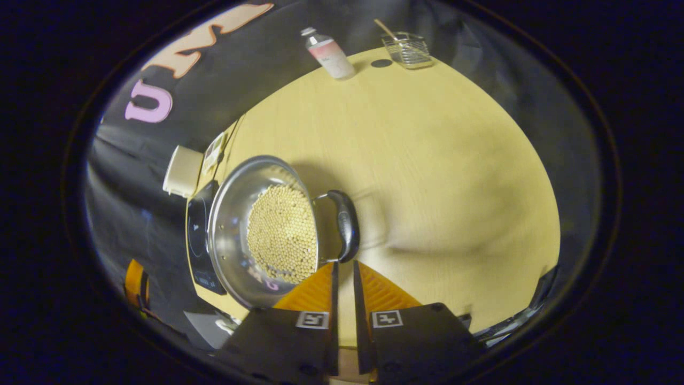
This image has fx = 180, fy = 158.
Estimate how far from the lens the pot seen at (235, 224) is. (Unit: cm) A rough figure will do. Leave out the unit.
31
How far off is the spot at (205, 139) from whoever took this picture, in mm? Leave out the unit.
540
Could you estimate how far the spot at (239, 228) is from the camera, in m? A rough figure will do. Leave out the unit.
0.31
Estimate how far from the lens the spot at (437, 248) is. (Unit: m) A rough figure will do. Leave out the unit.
0.18
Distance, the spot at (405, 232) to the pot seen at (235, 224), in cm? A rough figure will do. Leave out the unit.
32
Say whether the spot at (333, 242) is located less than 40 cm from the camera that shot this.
yes
